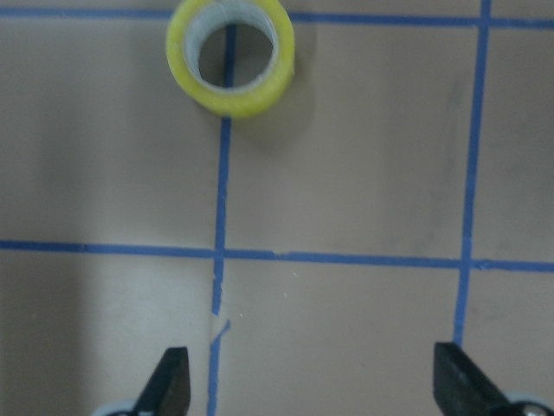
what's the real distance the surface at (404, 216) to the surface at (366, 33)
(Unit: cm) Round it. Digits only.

18

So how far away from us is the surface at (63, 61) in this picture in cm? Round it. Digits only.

40

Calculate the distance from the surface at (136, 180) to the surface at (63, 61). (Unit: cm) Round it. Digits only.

14

